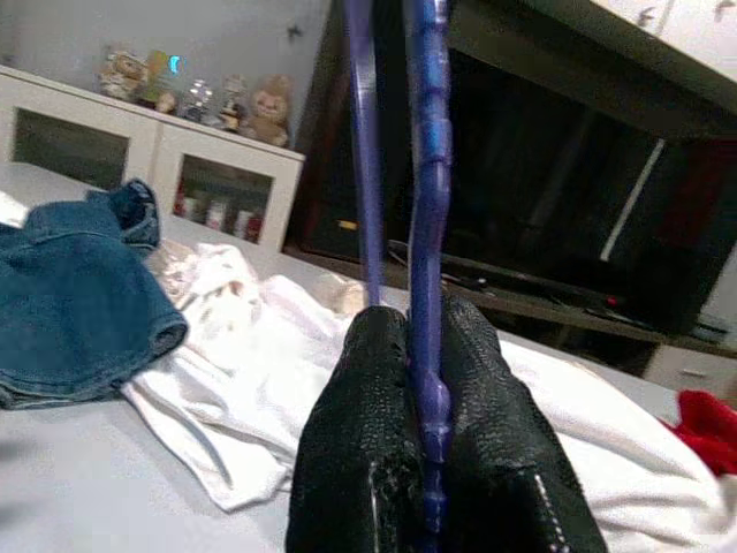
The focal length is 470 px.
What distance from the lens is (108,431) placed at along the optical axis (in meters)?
0.289

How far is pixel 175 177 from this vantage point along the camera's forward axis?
1.173m

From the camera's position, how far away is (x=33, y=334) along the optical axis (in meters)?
0.314

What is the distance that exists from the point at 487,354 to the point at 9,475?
0.917 feet

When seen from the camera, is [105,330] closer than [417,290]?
No

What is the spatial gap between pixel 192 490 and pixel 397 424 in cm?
25.0

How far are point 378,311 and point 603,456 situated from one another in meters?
0.286

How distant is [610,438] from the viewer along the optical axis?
0.308m

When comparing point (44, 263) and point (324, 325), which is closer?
point (44, 263)

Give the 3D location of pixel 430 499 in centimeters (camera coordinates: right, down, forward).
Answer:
(0.8, 3.1, 6.3)

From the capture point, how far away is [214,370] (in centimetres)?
31.7

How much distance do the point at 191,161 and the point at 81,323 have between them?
3.177 feet

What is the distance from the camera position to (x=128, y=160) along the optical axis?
1.139 meters

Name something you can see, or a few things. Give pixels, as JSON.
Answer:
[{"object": "blue rod", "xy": [428, 300]}]

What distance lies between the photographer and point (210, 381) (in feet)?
1.007

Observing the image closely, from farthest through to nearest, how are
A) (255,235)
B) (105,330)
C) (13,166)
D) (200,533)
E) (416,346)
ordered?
(255,235) > (13,166) > (105,330) > (200,533) > (416,346)

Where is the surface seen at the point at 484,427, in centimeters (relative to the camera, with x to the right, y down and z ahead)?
(1.5, 2.0, 6.0)

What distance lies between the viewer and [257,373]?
305 mm
